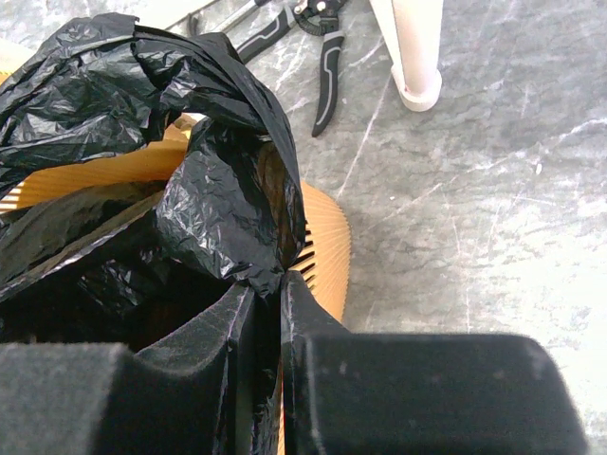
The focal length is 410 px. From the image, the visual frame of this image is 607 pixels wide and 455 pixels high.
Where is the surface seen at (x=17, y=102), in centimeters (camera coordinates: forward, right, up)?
(10.8, -7.8, 3.4)

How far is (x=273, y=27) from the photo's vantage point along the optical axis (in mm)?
420

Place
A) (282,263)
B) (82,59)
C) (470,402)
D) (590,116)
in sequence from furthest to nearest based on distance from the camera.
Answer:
(590,116) > (282,263) > (82,59) > (470,402)

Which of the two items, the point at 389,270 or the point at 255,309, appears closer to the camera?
the point at 255,309

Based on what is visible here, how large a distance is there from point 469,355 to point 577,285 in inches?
15.94

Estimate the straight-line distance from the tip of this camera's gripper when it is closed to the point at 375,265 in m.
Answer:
0.276

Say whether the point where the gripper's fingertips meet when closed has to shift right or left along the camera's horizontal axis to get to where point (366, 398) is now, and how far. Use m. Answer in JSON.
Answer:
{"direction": "right", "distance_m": 0.016}

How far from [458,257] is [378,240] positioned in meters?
0.075

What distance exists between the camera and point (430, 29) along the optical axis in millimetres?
224

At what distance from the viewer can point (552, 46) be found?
0.364 m

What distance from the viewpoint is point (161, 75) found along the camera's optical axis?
4.30 inches

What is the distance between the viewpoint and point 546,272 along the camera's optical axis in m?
0.373

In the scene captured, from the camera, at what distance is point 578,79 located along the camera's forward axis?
36.0 centimetres

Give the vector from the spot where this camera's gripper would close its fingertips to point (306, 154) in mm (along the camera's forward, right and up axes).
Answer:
(276, 14, 94)

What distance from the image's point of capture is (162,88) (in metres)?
0.112

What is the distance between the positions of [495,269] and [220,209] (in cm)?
33.7

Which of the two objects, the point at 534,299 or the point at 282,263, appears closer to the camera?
the point at 282,263

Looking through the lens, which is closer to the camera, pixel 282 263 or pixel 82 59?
pixel 82 59

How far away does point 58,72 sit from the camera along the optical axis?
0.107 metres

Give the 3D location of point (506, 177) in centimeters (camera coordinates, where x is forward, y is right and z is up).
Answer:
(37.8, 18.4, 4.5)

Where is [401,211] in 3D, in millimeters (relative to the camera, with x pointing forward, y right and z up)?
(403, 95, 15)

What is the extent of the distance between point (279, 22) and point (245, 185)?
356 mm

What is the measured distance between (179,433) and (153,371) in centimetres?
1.6

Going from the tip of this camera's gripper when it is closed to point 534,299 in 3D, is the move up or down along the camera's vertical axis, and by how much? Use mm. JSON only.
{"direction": "down", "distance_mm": 46}

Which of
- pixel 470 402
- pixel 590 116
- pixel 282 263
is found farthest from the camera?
pixel 590 116

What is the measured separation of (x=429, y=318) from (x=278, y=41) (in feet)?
1.052

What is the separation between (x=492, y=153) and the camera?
380mm
